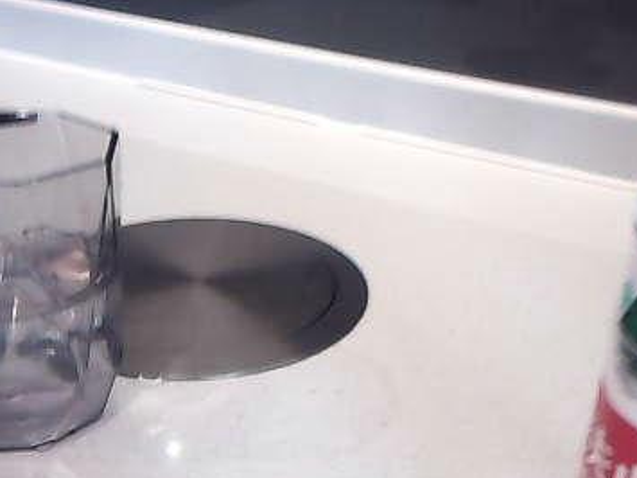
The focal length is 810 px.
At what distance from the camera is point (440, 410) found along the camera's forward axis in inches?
12.87

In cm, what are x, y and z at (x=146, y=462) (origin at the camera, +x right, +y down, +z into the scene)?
(-6.1, 7.9, 29.3)

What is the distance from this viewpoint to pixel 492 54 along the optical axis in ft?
2.03

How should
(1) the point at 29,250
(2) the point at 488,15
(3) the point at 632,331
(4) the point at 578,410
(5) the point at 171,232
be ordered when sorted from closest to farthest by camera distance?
(3) the point at 632,331, (1) the point at 29,250, (4) the point at 578,410, (5) the point at 171,232, (2) the point at 488,15

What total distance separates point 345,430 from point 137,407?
3.20 inches

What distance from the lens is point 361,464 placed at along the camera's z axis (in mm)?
296

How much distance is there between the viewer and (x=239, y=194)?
1.751 feet

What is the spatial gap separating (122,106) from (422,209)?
0.30 metres

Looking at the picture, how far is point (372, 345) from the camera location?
37.0cm

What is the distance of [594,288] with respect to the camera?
435 mm

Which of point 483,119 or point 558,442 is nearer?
point 558,442

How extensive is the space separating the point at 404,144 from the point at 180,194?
206mm

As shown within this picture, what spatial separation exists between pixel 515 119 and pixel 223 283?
29.9cm

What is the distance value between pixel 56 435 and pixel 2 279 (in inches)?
2.65

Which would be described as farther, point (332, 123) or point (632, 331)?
point (332, 123)

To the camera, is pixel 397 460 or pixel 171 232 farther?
pixel 171 232

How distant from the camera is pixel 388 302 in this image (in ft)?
1.34

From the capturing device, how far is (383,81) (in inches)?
25.55

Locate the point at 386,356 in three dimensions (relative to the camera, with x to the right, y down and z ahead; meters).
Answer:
(0.030, 0.053, 0.362)

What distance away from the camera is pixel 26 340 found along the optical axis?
0.894 ft

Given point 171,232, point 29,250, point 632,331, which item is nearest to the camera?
point 632,331

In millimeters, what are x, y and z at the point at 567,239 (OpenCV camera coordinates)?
(153, 1, 494)

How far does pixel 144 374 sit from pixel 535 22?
40.8cm
